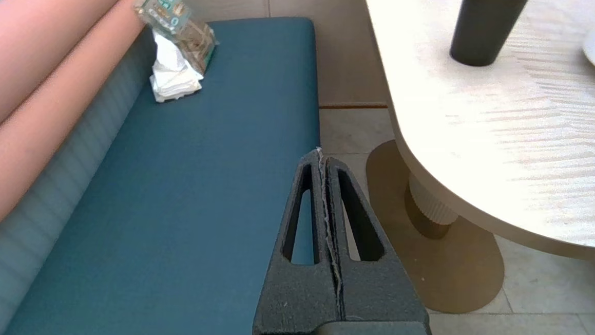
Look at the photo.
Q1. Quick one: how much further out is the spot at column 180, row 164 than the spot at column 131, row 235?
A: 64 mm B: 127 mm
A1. B

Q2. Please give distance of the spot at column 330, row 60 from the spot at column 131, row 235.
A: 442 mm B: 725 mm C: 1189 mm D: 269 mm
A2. C

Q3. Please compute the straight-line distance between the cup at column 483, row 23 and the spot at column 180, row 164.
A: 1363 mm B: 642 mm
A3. B

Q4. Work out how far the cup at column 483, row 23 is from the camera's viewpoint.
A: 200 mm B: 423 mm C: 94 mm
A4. B

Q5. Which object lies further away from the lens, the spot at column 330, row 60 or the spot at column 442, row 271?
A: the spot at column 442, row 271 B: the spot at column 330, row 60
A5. B

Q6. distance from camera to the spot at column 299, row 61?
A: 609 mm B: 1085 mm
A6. B

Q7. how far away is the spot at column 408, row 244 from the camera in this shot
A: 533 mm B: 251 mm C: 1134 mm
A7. C

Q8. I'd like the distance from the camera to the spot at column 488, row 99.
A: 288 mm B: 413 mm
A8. B

